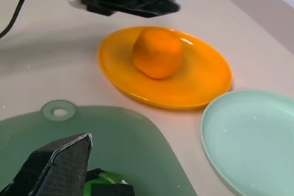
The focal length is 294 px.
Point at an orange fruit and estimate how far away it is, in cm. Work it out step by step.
Location: (159, 53)
Opposite edges: (158, 27), (158, 79)
Size in pixels = 79 − 27 = 52 px
True size ≈ 7.2 cm
Depth = focal length × true size / size in pixels = 294 × 7.2 / 52 = 40.7 cm
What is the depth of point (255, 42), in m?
0.569
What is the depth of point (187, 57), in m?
0.469
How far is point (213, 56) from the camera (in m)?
0.464
